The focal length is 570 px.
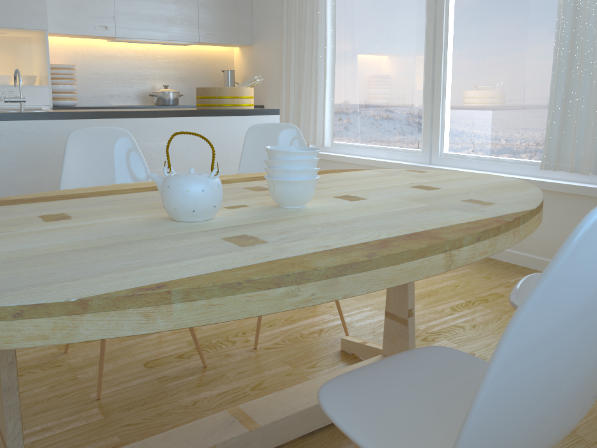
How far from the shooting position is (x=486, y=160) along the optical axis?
3699 mm

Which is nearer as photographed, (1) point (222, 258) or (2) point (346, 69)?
(1) point (222, 258)

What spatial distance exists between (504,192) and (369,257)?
2.93ft

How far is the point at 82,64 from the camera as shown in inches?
200

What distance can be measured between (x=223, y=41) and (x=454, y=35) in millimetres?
2509

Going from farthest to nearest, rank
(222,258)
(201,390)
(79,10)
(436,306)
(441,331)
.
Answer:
(79,10), (436,306), (441,331), (201,390), (222,258)

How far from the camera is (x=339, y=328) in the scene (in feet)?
8.45

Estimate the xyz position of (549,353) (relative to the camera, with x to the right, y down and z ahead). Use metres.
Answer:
(0.32, 0.17, 0.74)

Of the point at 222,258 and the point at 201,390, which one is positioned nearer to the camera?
the point at 222,258

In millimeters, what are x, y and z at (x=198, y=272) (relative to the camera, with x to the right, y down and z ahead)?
(-168, 82, 957)

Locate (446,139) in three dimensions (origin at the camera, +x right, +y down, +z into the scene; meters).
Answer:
(1.04, -0.60, 3.95)

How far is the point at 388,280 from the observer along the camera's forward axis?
1.08 m

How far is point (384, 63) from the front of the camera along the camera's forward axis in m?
4.33

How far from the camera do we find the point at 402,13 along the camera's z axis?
13.5 feet

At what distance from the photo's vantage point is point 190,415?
6.17ft

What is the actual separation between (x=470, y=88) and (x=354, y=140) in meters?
1.23

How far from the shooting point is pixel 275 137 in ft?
8.89

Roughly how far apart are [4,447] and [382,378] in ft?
2.84

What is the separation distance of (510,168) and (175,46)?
11.7ft

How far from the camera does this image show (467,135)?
12.5 feet

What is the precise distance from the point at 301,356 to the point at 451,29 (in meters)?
2.60

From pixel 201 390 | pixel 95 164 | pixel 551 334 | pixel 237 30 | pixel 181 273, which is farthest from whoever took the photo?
pixel 237 30

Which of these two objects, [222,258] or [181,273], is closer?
[181,273]
